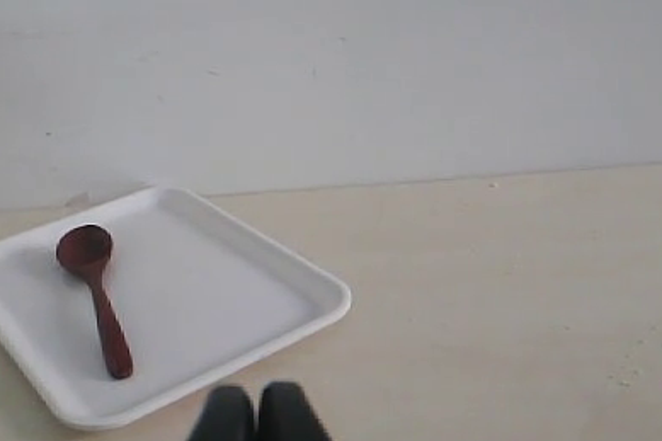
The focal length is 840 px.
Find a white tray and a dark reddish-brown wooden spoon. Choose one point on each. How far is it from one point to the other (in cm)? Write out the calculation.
White tray: at (208, 297), depth ≈ 55.5 cm
Dark reddish-brown wooden spoon: at (84, 251), depth ≈ 60.6 cm
Difference across the image ≈ 9.7 cm
Depth difference = 60.6 − 55.5 = 5.1 cm
Distance = √(difference across the image² + depth difference²) = √(9.7² + 5.1²) = 11.0 cm
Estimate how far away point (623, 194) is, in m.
0.635
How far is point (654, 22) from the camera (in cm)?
62.3
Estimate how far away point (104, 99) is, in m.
0.668
